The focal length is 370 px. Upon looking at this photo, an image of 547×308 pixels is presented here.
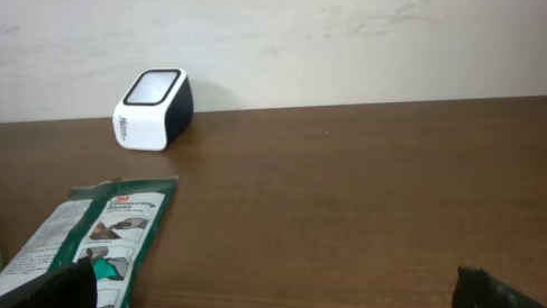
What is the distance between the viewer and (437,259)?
0.313 m

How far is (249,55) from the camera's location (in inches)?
23.35

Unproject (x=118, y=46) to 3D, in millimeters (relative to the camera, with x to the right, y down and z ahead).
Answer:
(-262, -181, 607)

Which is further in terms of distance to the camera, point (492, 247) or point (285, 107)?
point (285, 107)

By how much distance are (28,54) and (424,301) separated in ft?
2.342

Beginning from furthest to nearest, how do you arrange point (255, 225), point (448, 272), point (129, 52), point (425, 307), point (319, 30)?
point (129, 52), point (319, 30), point (255, 225), point (448, 272), point (425, 307)

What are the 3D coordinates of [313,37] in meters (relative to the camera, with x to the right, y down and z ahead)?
(0.063, -0.181, 0.568)

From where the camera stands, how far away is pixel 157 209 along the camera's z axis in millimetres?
392

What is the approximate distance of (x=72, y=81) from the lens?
649 mm

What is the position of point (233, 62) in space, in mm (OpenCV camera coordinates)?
(-67, -151, 601)

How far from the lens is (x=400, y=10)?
537 mm

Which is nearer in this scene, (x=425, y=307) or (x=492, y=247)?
(x=425, y=307)

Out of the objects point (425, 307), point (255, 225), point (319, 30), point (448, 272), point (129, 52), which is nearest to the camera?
point (425, 307)

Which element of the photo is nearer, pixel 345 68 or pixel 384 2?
pixel 384 2

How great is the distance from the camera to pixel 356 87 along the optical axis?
1.975ft

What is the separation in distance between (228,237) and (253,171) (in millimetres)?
121

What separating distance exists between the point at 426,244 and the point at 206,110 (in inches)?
17.41

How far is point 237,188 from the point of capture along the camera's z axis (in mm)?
434

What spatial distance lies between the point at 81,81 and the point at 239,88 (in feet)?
0.955

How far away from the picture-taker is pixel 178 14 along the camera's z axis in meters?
0.571

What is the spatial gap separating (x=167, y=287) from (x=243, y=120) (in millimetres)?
338

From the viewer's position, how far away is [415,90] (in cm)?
59.6

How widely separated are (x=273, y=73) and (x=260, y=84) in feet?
0.101
